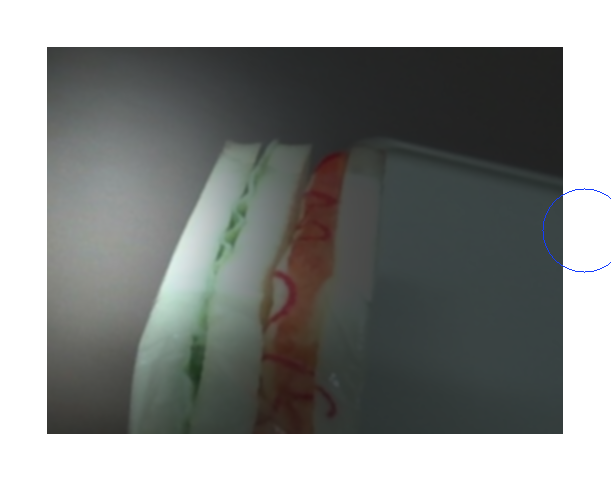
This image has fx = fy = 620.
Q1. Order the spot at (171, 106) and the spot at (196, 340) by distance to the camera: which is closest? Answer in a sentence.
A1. Of the spot at (196, 340) and the spot at (171, 106), the one nearer the lens is the spot at (196, 340).

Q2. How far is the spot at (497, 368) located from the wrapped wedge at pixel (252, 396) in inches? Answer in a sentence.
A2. The segment joining the spot at (497, 368) and the wrapped wedge at pixel (252, 396) has a length of 12.9 inches.

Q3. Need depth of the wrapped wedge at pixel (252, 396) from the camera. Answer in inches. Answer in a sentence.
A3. The wrapped wedge at pixel (252, 396) lies at roughly 4.4 inches from the camera.

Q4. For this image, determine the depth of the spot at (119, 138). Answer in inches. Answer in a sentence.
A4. The range from the camera to the spot at (119, 138) is 15.5 inches.

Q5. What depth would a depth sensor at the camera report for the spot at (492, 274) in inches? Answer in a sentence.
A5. The camera sees the spot at (492, 274) at a depth of 15.8 inches.

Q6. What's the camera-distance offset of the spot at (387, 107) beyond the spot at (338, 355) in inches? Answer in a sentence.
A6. The extra depth of the spot at (387, 107) over the spot at (338, 355) is 11.1 inches.

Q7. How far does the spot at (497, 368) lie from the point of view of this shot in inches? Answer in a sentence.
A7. From the lens, the spot at (497, 368) is about 15.9 inches away.

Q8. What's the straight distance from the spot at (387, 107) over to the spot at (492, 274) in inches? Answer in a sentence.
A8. The direct distance between the spot at (387, 107) and the spot at (492, 274) works out to 5.0 inches.

